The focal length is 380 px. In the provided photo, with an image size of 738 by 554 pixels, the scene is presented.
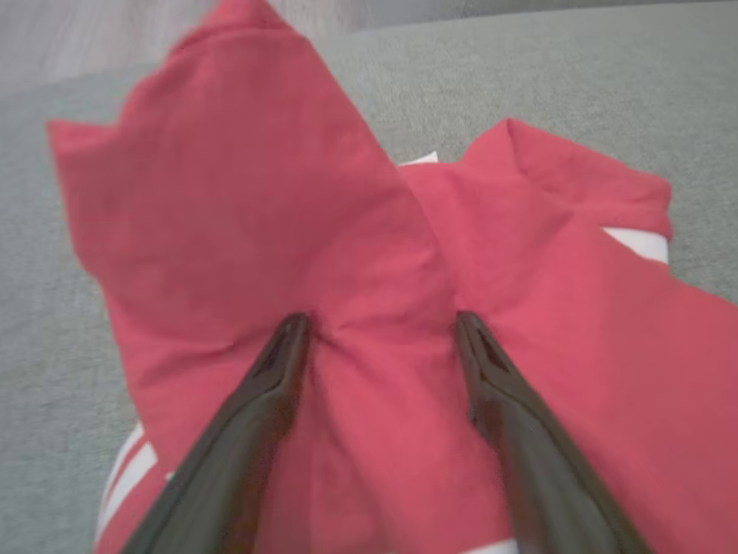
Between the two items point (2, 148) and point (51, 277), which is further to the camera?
point (2, 148)

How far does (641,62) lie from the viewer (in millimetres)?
198

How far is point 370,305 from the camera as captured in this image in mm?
98

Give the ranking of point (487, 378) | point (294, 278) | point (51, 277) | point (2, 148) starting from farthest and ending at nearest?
point (2, 148)
point (51, 277)
point (294, 278)
point (487, 378)

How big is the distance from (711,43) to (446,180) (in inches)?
9.00

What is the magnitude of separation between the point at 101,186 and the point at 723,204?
0.21 metres

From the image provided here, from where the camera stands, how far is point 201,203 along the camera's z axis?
85mm

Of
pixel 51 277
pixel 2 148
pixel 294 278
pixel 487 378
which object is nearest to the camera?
pixel 487 378

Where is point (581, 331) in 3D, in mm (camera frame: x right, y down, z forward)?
(55, 14, 94)

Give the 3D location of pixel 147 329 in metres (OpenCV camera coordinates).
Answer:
(-0.055, 0.013, 0.095)

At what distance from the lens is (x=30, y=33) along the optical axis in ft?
2.86

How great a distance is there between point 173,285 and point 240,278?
0.01 m

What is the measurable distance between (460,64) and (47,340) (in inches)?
8.71

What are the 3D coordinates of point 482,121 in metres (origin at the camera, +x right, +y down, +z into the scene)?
(0.053, -0.072, 0.175)

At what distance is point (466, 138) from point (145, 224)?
13.7cm

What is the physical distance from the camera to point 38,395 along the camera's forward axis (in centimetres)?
12.5

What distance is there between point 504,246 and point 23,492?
0.17 metres

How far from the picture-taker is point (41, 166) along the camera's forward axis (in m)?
0.17

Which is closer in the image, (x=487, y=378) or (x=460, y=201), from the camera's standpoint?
(x=487, y=378)

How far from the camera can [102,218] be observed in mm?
82

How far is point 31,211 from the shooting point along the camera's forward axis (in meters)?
0.16

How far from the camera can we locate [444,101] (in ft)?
0.60

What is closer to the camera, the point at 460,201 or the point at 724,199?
the point at 460,201
